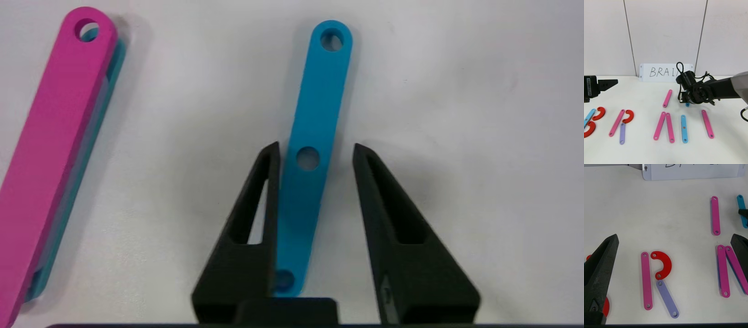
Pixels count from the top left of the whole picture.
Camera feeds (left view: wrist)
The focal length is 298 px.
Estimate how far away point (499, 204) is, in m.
0.117
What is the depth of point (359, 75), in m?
0.116
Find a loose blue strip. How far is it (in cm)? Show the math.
Location: (319, 105)
Endpoints: (285, 154), (329, 163)
Size in the image = sqrt((329 - 285)^2 + (163 - 154)^2) = 45 px
Real size: about 1.7 cm
Depth = focal length * real size / size in the image = 298 * 1.7 / 45 = 11.3 cm
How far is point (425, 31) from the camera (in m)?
0.118
